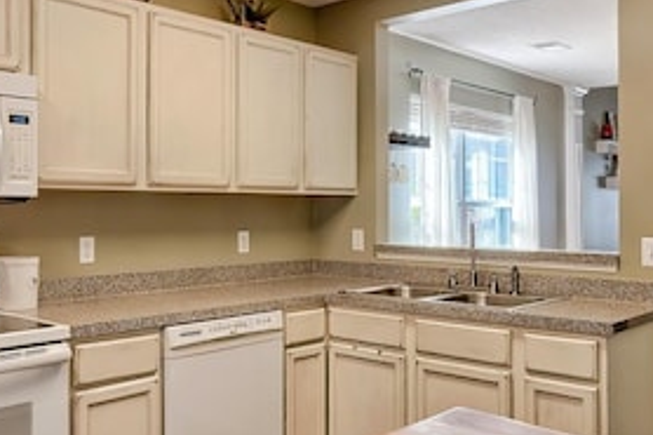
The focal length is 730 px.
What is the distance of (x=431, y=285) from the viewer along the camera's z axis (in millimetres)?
3814

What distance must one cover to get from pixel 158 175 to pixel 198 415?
1020mm

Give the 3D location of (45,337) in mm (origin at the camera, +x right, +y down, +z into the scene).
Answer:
(-928, 393, 2348)

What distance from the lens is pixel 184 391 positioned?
112 inches

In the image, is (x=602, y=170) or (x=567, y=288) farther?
(x=602, y=170)

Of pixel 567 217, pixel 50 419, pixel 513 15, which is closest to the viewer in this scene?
pixel 50 419

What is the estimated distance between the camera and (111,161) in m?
2.94

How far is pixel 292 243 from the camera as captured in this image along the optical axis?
4.30 metres

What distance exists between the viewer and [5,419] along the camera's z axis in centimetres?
225

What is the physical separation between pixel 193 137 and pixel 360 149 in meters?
1.23

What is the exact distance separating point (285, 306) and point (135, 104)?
1.11m

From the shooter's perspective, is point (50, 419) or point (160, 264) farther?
point (160, 264)

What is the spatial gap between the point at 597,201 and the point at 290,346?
550 cm

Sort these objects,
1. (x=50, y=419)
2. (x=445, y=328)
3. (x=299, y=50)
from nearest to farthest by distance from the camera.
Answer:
(x=50, y=419) → (x=445, y=328) → (x=299, y=50)

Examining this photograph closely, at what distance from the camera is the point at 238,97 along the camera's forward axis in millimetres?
3474

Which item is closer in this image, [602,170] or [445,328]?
[445,328]

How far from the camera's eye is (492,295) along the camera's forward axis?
3589mm

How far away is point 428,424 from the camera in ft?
5.56

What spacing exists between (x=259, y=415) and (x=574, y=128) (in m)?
5.45

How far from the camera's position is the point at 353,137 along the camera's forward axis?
4.18 meters

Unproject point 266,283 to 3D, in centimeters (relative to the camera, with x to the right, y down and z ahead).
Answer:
(-34, 35, 397)

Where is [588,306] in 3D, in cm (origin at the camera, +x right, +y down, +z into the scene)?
(106, 36, 310)

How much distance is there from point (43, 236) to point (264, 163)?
113cm
